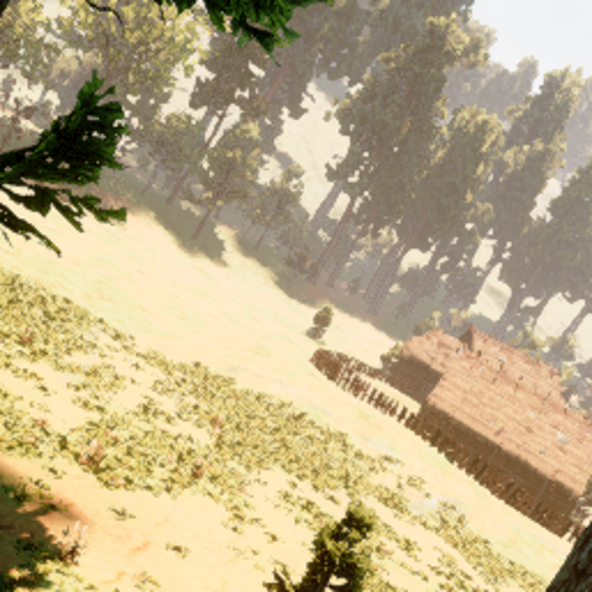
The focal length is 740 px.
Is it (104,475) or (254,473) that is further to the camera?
(254,473)

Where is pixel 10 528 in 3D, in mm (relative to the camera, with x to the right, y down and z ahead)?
(-6160, 4984, 16248)

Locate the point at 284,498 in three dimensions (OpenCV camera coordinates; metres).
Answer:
(-0.39, 7.30, 27.21)

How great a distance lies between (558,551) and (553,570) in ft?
10.5

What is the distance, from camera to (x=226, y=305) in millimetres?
62968

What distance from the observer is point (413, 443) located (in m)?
42.1

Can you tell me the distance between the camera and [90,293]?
42140 millimetres

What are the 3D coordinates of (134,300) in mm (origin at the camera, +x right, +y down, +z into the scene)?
(-10054, 172, 46307)

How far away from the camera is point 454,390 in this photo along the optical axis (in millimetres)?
56610

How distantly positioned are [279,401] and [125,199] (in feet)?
144

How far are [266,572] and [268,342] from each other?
2916 centimetres

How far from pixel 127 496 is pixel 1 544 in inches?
218

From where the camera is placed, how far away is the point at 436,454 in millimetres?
42911

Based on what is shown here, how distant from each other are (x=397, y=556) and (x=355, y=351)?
152ft

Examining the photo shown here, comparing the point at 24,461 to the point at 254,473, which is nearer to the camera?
the point at 24,461

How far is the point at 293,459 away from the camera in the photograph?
32468 millimetres

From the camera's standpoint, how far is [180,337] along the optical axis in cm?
4341

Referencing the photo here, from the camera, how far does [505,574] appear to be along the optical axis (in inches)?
1335

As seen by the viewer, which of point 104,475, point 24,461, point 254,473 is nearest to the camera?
point 24,461

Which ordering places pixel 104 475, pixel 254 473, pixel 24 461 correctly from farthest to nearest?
pixel 254 473, pixel 104 475, pixel 24 461

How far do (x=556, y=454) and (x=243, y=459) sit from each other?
3304 centimetres

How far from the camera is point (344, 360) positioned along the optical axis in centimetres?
6166
